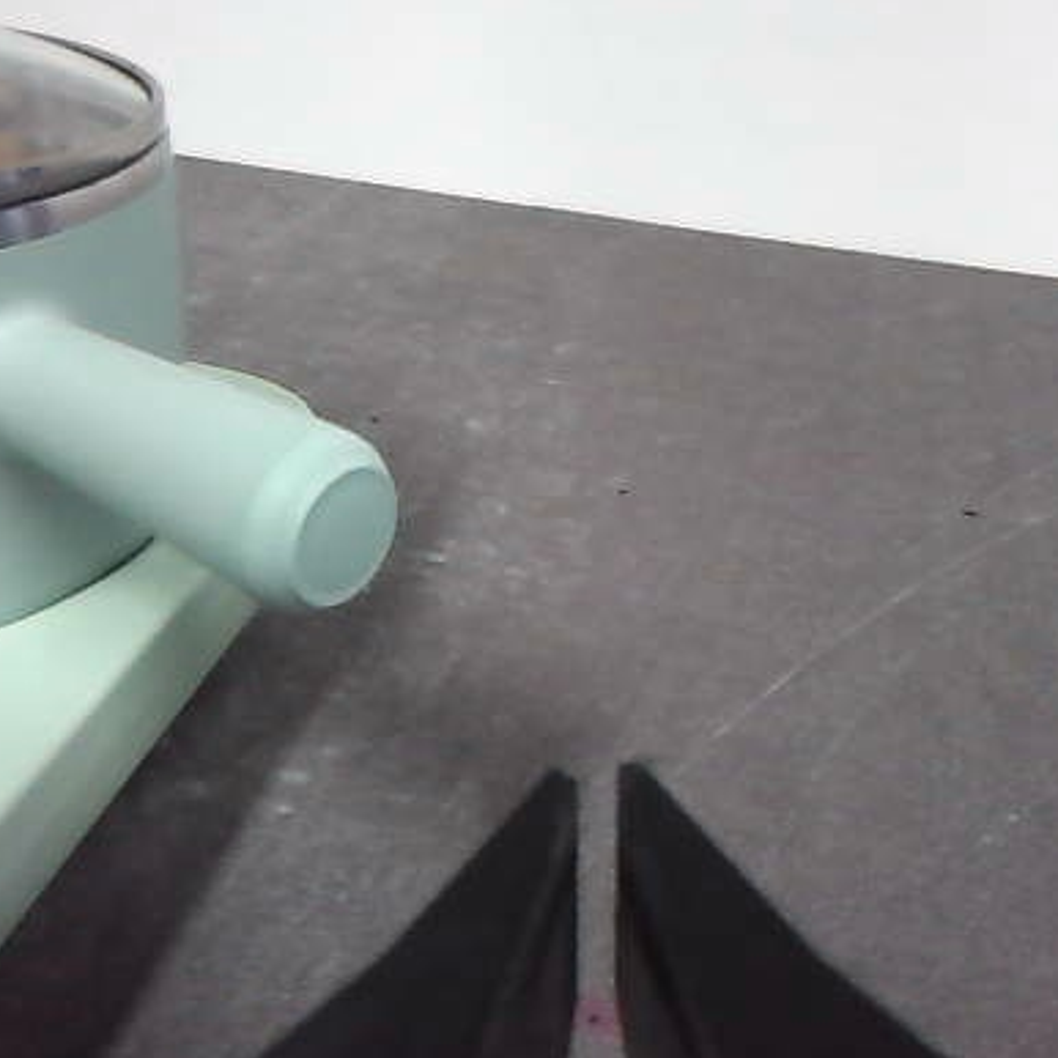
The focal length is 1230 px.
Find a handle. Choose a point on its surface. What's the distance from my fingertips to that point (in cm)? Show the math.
Where the fingertips would meet: at (601, 810), depth ≈ 12.3 cm
Handle: at (220, 461), depth ≈ 19.9 cm
Ahead = object depth − fingertip depth = 19.9 − 12.3 = 7.6 cm
Right of the fingertips ≈ -6.1 cm
Down from the fingertips ≈ -3.8 cm
Distance = √(ahead² + right² + down²) = √(7.6² + (-6.1)² + (-3.8)²) = 10.5 cm
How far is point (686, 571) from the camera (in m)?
0.40
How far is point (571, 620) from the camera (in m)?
0.38
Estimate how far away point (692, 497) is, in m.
0.45
